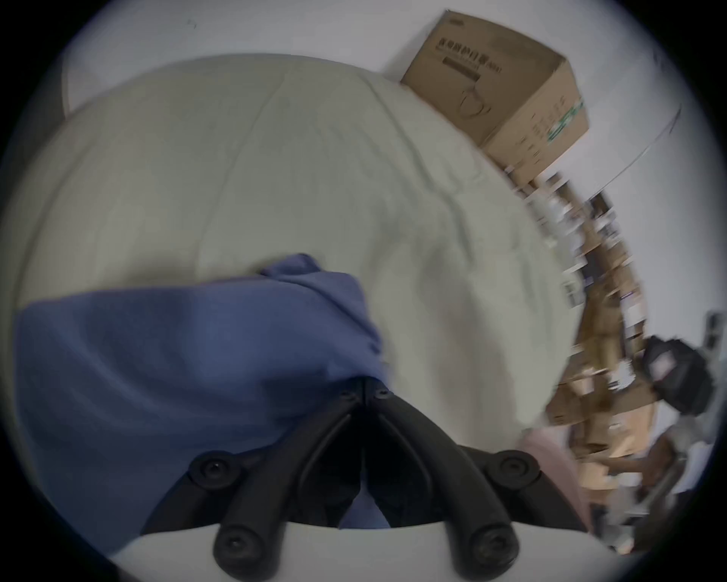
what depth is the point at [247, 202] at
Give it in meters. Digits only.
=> 0.126
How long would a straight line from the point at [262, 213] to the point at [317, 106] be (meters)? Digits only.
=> 0.234
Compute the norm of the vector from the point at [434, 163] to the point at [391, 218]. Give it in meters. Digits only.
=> 0.184
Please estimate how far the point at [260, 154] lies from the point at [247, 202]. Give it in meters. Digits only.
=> 0.064
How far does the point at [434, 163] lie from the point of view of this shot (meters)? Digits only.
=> 0.276
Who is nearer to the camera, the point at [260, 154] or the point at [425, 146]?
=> point at [260, 154]
